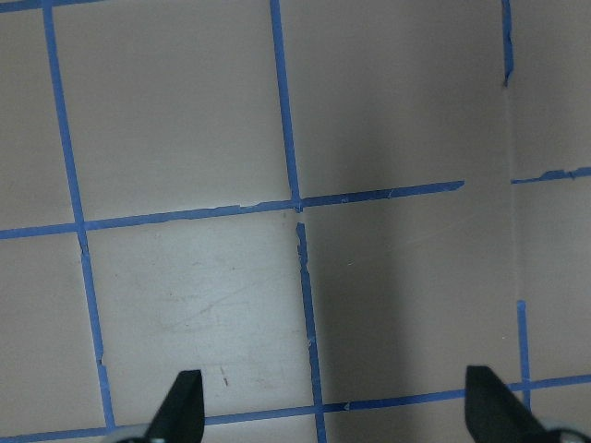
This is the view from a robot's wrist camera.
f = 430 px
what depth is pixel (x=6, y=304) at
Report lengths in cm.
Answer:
roughly 48.2 cm
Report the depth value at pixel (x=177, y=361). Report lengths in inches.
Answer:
roughly 19.3 in
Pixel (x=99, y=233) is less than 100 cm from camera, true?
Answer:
yes
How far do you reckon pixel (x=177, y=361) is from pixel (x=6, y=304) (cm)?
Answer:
roughly 20.4 cm
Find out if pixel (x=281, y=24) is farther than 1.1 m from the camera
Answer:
no
